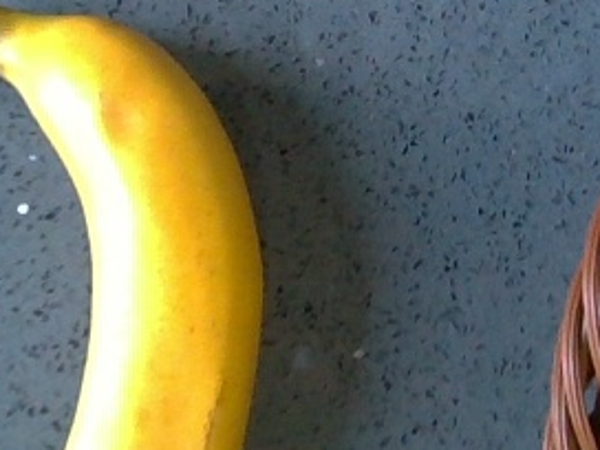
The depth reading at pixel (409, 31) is 229mm.
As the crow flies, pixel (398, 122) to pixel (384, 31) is 24mm.
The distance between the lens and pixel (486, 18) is 227mm.
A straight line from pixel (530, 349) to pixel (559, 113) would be 59mm long.
